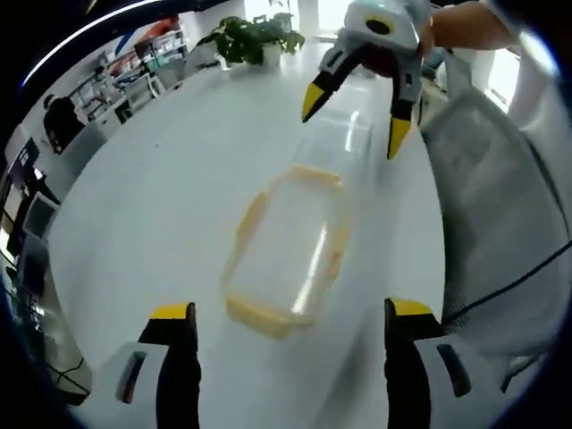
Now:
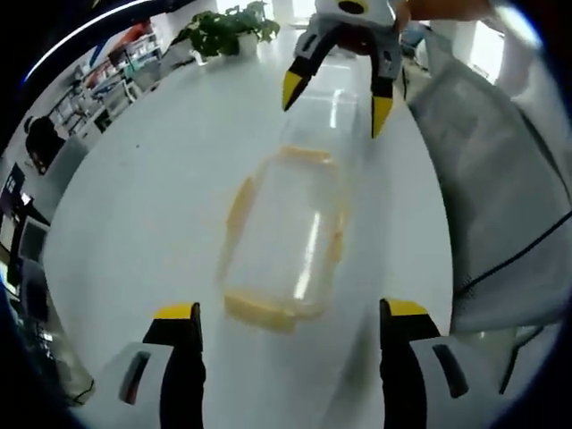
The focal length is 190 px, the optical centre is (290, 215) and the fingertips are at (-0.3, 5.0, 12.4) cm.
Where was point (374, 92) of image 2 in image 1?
[394, 114]
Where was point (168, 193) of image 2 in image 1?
[182, 195]
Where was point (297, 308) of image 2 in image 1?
[292, 317]
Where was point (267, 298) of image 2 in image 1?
[266, 305]
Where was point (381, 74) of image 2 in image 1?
[401, 96]
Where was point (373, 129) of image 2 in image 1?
[389, 151]
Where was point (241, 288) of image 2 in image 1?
[243, 294]
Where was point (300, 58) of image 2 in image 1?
[324, 73]
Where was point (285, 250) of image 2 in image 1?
[289, 264]
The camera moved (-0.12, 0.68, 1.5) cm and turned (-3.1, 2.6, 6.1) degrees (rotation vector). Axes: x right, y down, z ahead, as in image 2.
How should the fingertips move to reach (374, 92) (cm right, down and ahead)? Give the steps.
Same point in image 1: (394, 114)
Lens distortion: too large to triangulate
Depth by eye ≈ 15.3 cm
Right of the camera ≈ 8.7 cm
Down from the camera ≈ -12.7 cm
Offset = (right, down, depth) - fingertips = (8.7, -12.7, 15.3) - (-0.3, 5.0, 12.4) = (9.0, -17.7, 2.9) cm
If I closed now, would that point be between the fingertips? no
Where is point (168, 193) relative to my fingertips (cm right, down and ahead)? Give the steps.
Same point in image 1: (182, 195)
Lens distortion: too large to triangulate
Depth by eye ≈ 23.0 cm
Right of the camera ≈ -17.5 cm
Down from the camera ≈ -3.1 cm
Offset = (right, down, depth) - fingertips = (-17.5, -3.1, 23.0) - (-0.3, 5.0, 12.4) = (-17.2, -8.1, 10.6) cm
If I closed now, would that point be between the fingertips? no
